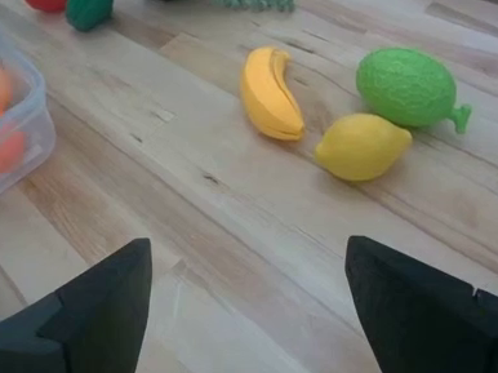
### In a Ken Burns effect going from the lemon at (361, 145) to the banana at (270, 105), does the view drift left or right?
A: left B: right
A

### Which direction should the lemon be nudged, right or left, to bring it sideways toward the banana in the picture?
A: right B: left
B

